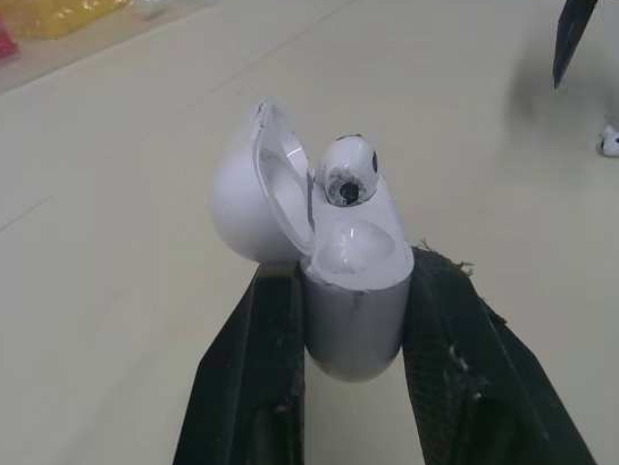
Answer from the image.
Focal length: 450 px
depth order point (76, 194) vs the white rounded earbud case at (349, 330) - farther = point (76, 194)
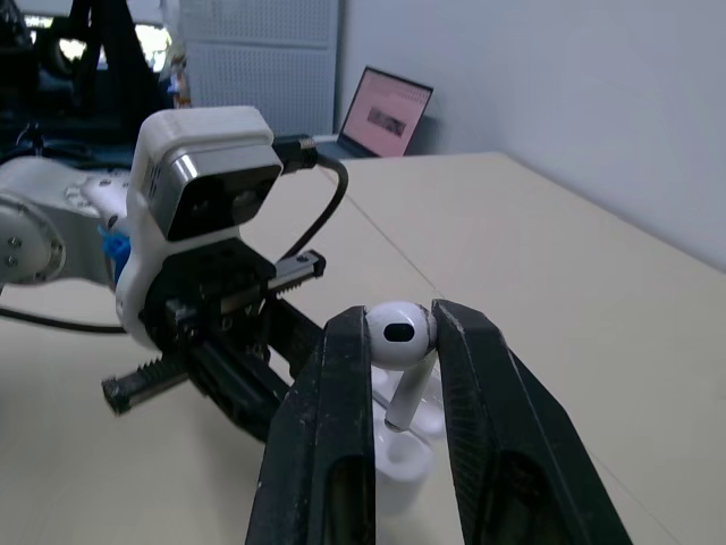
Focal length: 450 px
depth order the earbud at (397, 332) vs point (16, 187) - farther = point (16, 187)
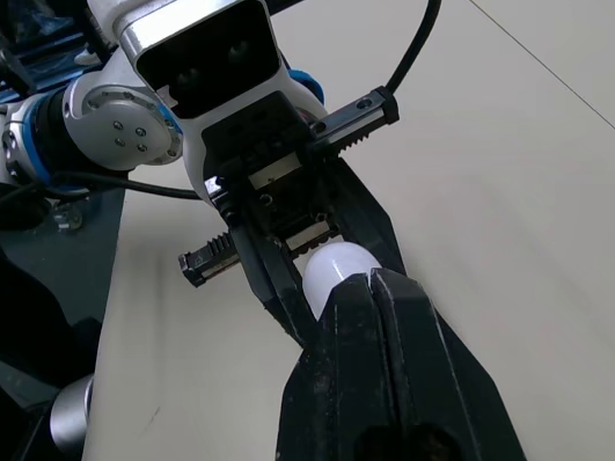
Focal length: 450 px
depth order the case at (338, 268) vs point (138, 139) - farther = point (138, 139)
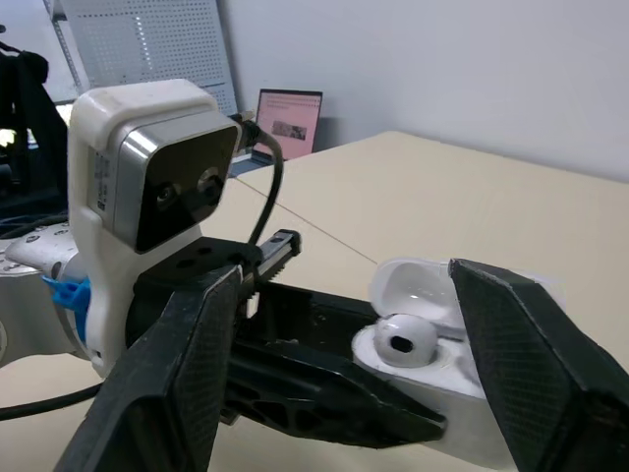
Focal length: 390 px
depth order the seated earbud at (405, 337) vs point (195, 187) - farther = point (195, 187)
